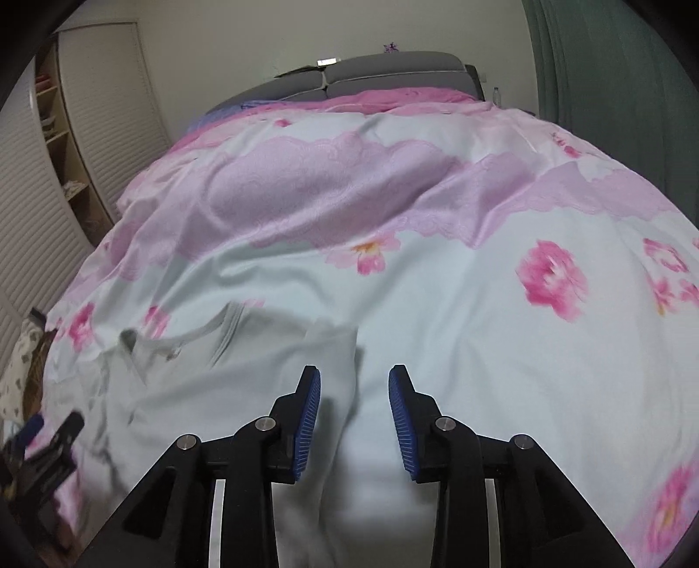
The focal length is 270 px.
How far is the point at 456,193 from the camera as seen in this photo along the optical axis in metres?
0.25

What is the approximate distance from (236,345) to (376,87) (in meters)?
1.61

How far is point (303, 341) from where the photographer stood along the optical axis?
0.548 ft

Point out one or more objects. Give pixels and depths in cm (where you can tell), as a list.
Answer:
- green curtain [612,109]
- shirt [245,393]: 15.6 cm

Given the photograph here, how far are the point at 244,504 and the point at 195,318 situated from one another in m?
0.21

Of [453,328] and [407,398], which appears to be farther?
[453,328]

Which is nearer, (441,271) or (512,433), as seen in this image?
(512,433)

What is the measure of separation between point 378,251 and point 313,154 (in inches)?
4.43

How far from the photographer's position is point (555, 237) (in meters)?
0.19

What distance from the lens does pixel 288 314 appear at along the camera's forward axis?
0.604ft

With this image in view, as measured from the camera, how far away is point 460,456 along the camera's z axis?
63 millimetres

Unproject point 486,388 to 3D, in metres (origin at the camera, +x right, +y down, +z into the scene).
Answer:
(0.076, 0.050, 0.134)

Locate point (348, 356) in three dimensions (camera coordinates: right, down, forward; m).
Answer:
(-0.003, 0.033, 0.157)

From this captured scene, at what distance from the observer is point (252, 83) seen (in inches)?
54.12

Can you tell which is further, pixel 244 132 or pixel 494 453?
pixel 244 132

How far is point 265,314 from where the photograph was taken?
182 millimetres

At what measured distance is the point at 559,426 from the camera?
106 millimetres

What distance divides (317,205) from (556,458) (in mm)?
258
